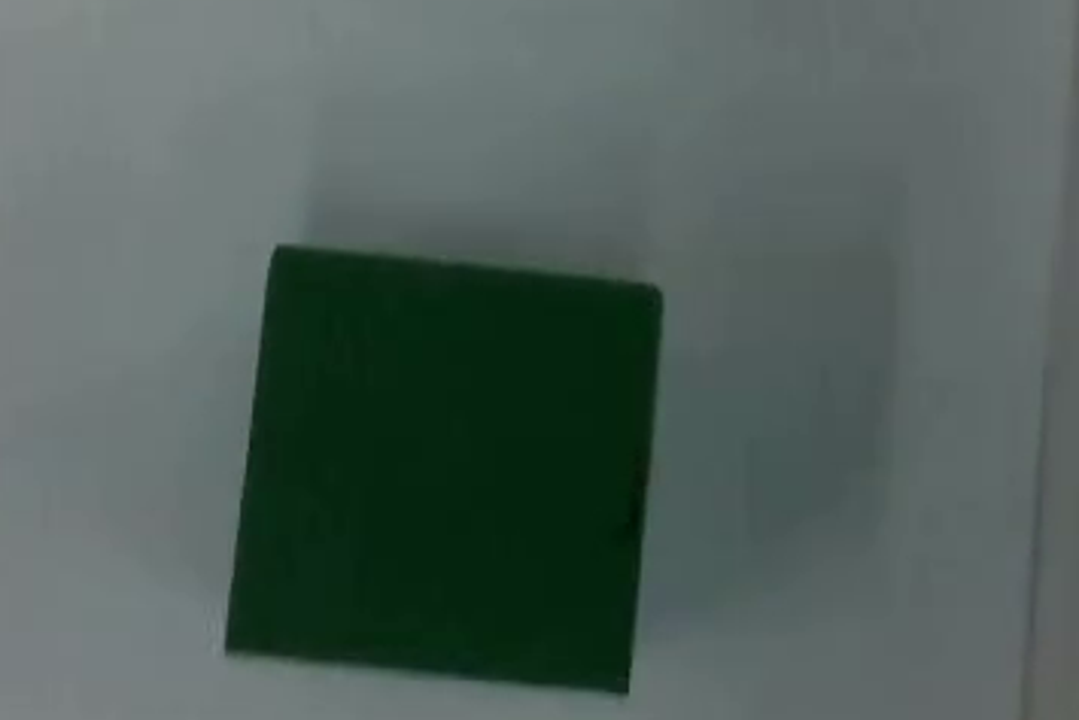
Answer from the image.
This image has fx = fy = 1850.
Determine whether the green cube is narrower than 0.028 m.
no
